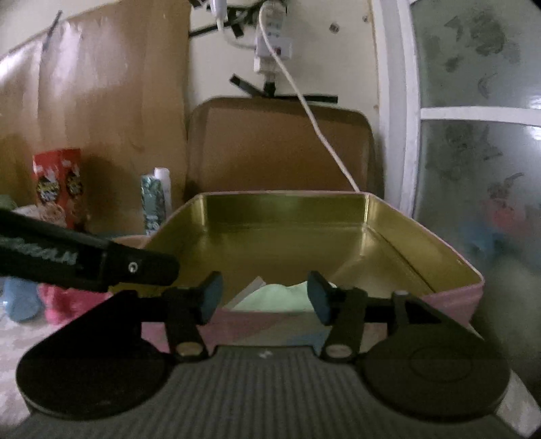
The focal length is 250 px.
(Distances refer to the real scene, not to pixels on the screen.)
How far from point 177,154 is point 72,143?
0.872ft

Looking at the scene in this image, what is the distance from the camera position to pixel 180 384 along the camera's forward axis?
0.043 meters

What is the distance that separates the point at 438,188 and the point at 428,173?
0.039 metres

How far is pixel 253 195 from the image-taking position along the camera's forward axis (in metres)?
0.409

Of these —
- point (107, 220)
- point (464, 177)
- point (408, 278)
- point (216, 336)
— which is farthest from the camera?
point (107, 220)

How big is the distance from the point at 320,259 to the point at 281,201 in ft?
0.410

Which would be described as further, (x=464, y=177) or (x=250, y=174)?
(x=250, y=174)

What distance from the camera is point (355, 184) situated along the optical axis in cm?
40.6

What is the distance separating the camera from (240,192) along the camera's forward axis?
1.337 feet

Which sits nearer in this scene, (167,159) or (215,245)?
(215,245)

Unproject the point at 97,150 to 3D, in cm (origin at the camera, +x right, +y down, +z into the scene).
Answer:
(-35.1, -14.3, 43.5)

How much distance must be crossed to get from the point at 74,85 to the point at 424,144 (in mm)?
745

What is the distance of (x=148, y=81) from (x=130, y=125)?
0.096m

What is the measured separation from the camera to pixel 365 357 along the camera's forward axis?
0.168 feet

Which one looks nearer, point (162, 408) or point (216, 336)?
point (162, 408)

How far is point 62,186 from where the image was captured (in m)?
0.354

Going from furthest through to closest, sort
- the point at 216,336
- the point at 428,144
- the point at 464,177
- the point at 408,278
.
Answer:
the point at 428,144 → the point at 464,177 → the point at 408,278 → the point at 216,336

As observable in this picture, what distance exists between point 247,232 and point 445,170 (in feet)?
1.203

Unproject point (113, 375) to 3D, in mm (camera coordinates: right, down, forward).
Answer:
(-35, 36, 42)

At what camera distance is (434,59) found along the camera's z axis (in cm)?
31.6

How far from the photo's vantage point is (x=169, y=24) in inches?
14.58

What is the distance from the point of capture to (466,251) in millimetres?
313

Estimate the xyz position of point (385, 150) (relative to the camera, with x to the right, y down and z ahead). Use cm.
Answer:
(24.9, -14.0, 46.1)
